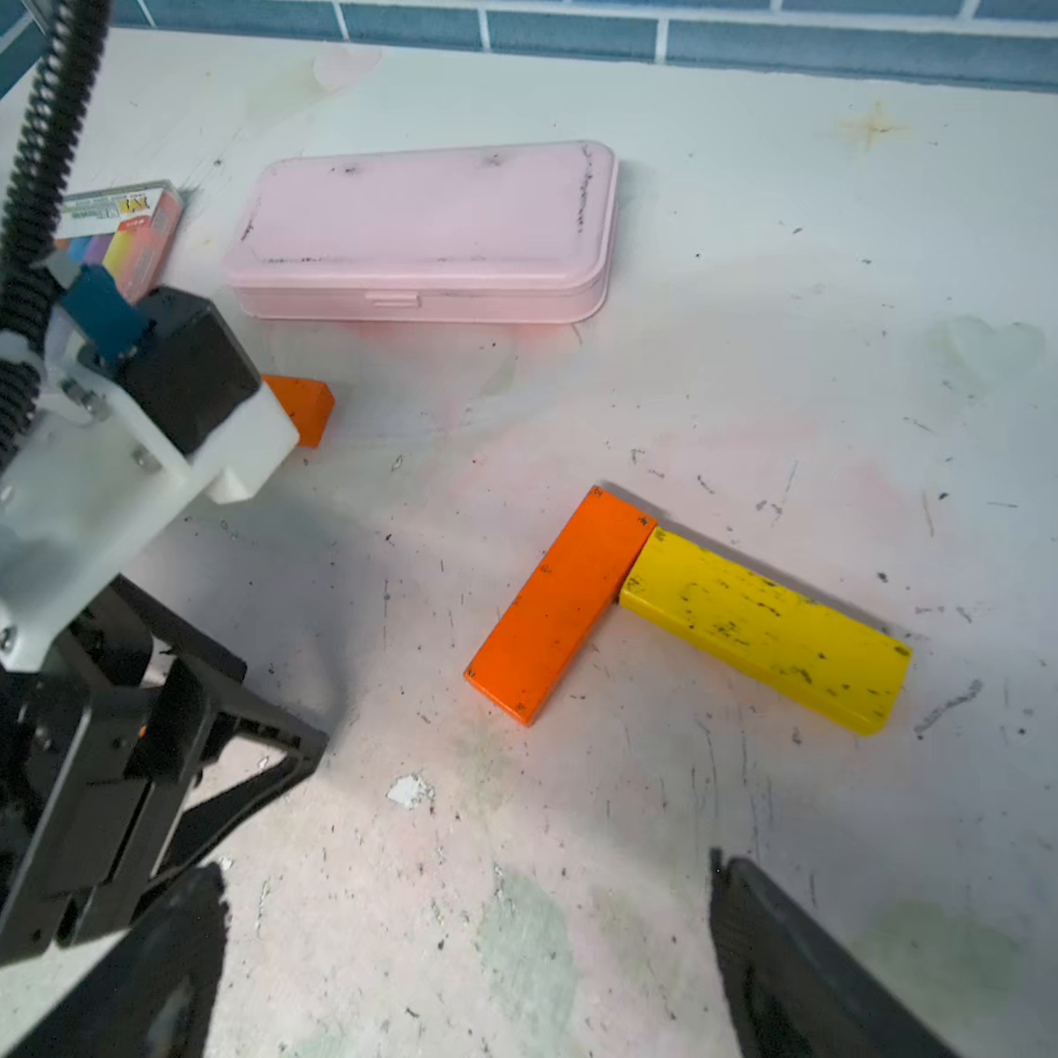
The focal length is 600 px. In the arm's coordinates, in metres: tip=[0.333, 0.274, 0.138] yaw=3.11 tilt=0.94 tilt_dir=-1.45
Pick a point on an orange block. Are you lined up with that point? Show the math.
Orange block: pixel (555, 606)
Where the gripper would land, going straight down: (533, 878)
Error right in the image ≈ 0.014 m
Error up in the image ≈ 0.084 m
Image right, in the arm's axes = (cos(yaw), sin(yaw)) = (cos(3.11), sin(3.11)) = (-1.000, 0.032)
Image up, in the arm's axes = (-sin(yaw), cos(yaw)) = (-0.032, -1.000)
Move = error right × image right + error up × image up = 0.014 × (-1.000, 0.032) + 0.084 × (-0.032, -1.000) = (-0.017, -0.084) m
New position = tip + move = (0.333, 0.274) + (-0.017, -0.084) = (0.316, 0.190) m
Length of the move = √((-0.017)² + (-0.084)²) = 0.086 m
Lined up (within 0.02 m)? 0.086 ≥ 0.02, so no
